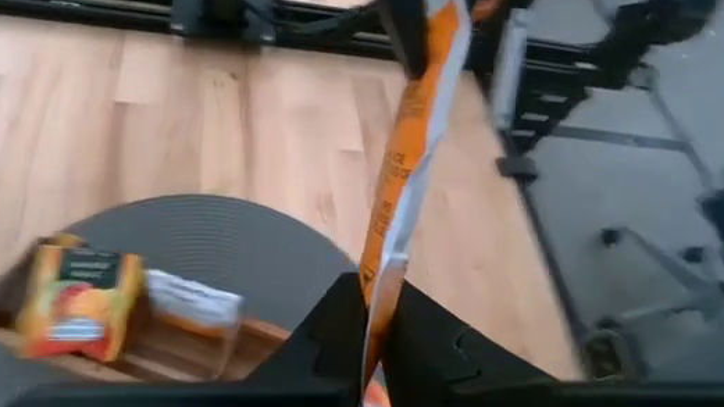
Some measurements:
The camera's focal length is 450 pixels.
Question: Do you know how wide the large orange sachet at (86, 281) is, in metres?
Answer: 0.070 m

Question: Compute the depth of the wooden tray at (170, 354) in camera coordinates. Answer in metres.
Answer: 0.360 m

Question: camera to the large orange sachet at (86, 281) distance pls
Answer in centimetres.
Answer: 31.9 cm

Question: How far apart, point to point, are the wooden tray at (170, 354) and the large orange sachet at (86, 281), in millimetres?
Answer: 89 mm

